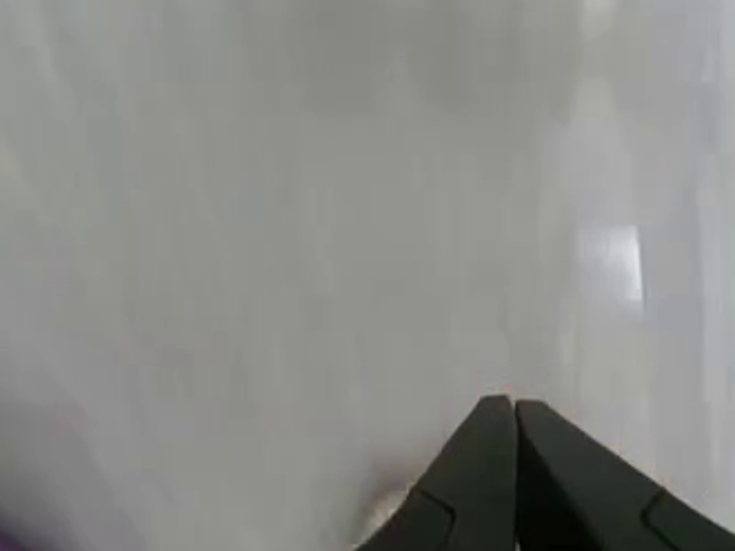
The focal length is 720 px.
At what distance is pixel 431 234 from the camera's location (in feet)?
0.617

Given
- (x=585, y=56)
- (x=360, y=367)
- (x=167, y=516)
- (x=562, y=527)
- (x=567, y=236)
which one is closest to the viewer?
(x=562, y=527)

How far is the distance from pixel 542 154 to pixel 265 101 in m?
0.068

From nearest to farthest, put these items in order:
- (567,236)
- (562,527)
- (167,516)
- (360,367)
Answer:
(562,527) → (567,236) → (360,367) → (167,516)

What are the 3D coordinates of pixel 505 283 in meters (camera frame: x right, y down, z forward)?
(0.037, 0.002, 0.192)

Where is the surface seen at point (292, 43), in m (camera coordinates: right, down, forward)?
(-0.017, -0.053, 0.171)

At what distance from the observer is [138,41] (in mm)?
176

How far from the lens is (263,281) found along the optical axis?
20.2 centimetres

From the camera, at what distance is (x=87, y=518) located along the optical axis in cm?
25.4

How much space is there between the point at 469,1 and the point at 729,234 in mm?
87

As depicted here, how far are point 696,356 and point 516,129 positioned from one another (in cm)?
8.4

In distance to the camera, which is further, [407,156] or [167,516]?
[167,516]

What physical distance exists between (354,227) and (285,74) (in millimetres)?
41

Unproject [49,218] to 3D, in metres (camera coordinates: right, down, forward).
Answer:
(-0.083, -0.015, 0.201)

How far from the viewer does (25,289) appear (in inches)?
8.37

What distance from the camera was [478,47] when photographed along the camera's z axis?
0.543 ft

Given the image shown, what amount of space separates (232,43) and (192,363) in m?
0.093

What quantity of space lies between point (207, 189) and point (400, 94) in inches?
2.20

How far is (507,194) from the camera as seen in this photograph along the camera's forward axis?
0.181 meters

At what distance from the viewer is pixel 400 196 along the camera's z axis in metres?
0.185

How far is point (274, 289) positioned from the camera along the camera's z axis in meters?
0.202

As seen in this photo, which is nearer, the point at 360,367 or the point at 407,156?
the point at 407,156

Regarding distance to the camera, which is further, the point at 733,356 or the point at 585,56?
the point at 733,356
